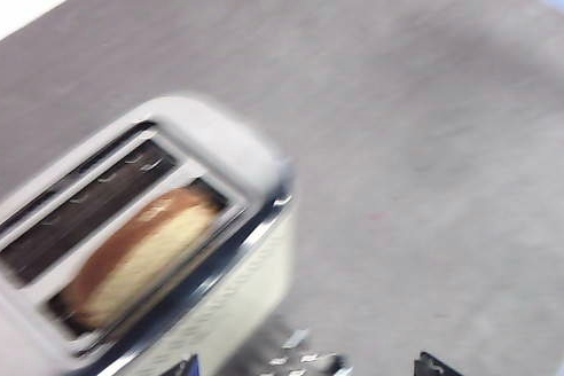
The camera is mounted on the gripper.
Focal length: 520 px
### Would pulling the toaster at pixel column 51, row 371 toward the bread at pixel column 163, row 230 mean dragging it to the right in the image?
yes

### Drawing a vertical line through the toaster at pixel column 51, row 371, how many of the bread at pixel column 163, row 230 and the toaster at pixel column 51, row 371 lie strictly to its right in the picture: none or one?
one

